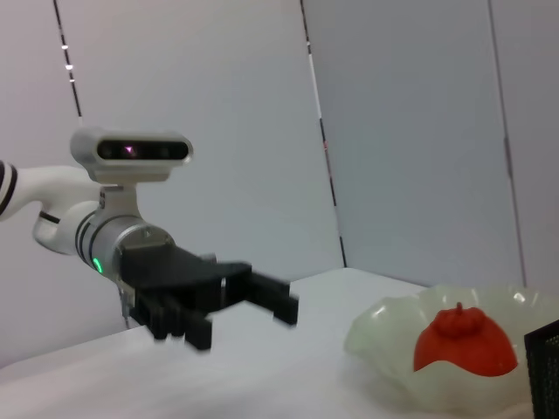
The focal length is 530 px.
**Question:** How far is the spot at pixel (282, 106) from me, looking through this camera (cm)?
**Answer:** 93.4 cm

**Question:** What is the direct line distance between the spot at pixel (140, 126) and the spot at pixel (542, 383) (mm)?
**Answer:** 700 mm

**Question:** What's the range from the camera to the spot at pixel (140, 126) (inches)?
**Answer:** 33.4 in

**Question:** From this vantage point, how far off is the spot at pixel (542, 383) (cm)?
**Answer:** 31.3 cm

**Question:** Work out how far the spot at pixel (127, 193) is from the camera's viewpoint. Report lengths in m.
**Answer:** 0.439 m

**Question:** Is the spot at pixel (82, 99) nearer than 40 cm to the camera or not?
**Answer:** no

